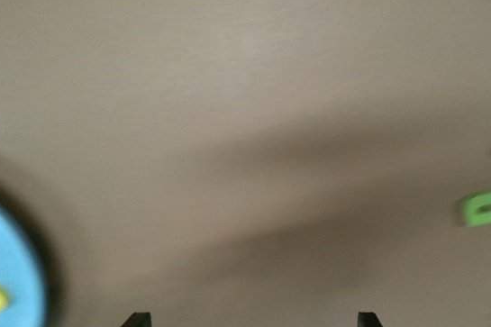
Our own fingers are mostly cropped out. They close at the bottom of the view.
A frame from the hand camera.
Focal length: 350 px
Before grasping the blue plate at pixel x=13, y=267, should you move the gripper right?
nope
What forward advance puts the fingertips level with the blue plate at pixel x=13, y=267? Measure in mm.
Still 109 mm.
